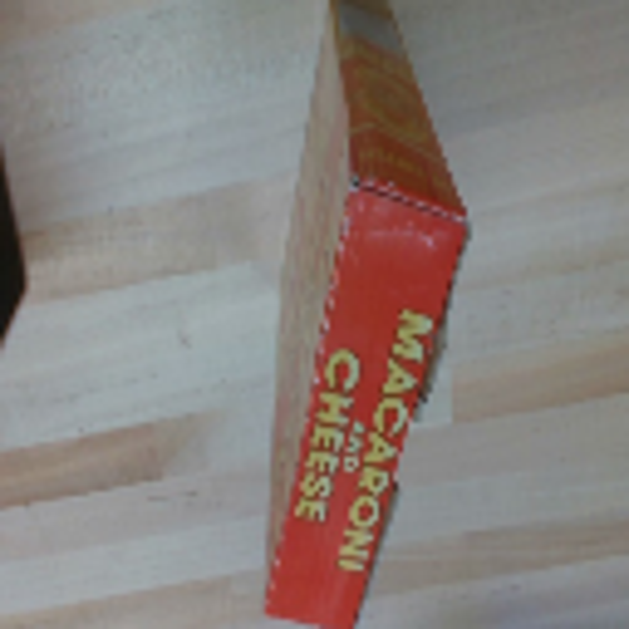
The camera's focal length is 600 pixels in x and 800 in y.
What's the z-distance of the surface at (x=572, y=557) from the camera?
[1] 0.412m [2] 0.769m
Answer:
1
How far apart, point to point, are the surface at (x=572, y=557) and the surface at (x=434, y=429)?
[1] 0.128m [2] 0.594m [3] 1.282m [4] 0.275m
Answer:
1
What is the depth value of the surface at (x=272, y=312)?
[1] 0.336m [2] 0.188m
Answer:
1
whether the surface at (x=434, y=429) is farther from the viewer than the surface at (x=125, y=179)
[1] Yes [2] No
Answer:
1
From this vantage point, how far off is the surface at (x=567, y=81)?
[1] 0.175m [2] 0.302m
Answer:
2
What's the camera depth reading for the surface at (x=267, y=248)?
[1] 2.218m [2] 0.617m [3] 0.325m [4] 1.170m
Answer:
3
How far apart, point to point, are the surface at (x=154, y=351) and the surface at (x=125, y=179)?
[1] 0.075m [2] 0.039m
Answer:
1
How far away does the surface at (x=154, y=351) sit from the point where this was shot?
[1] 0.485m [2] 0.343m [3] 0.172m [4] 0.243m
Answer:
2
